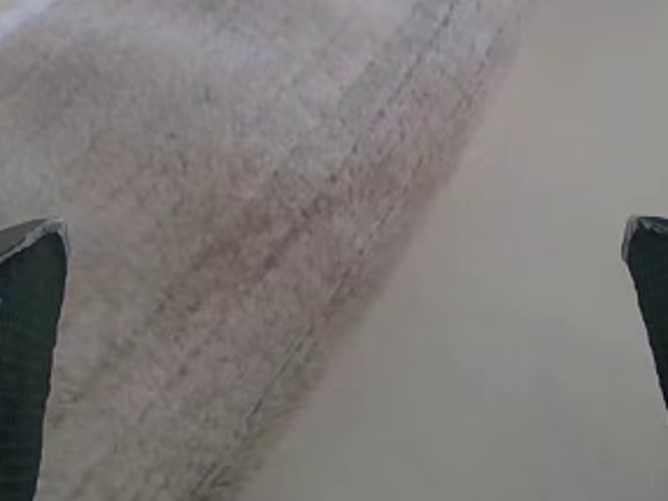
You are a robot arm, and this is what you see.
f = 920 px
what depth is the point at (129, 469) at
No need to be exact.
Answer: ~14 cm
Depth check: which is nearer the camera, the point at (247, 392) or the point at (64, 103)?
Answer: The point at (247, 392)
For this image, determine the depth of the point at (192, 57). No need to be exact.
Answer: ~19 cm
